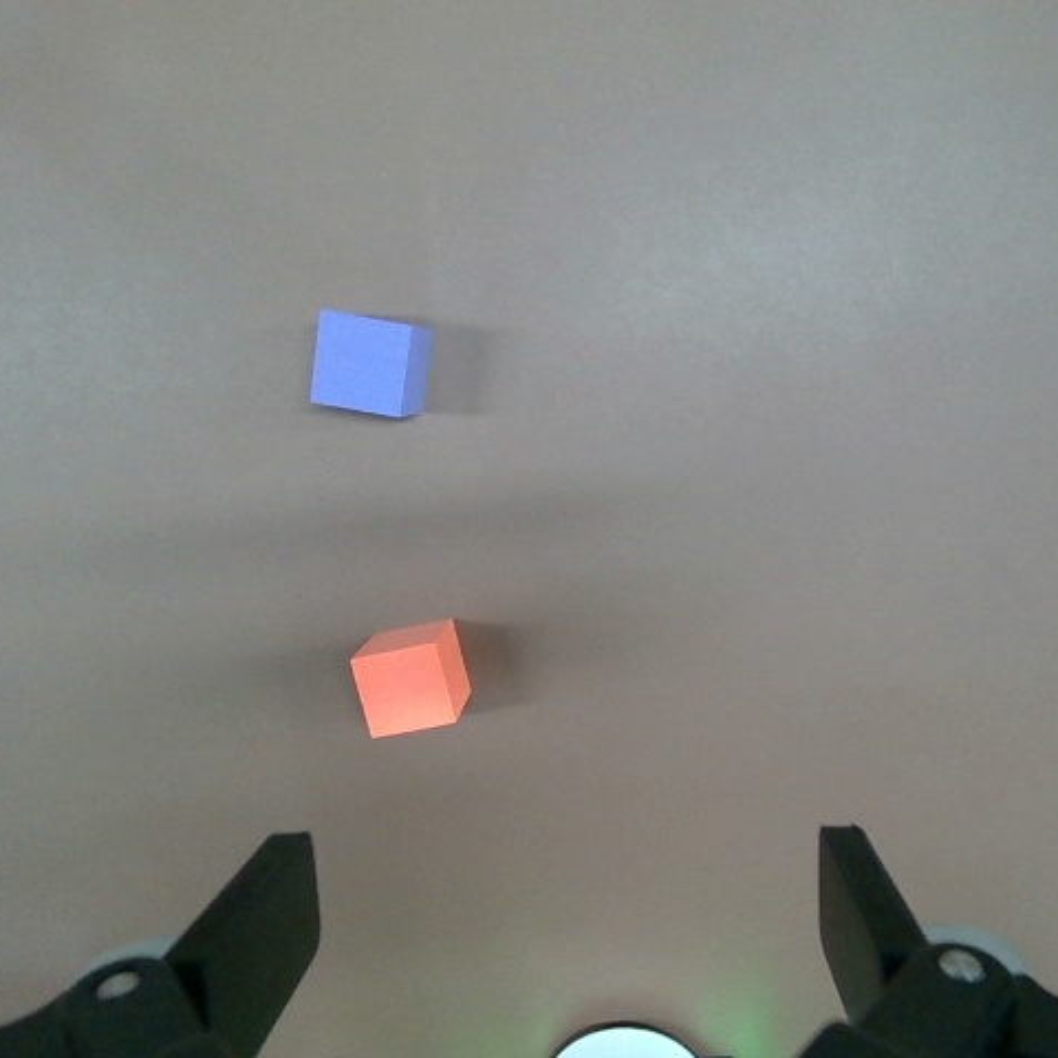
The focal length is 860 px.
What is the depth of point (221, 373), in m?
0.62
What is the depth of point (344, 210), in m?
0.60
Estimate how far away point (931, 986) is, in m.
0.10
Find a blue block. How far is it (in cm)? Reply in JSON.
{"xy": [371, 362], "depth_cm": 55.5}
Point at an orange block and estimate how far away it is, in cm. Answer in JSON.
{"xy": [411, 673], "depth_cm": 59.7}
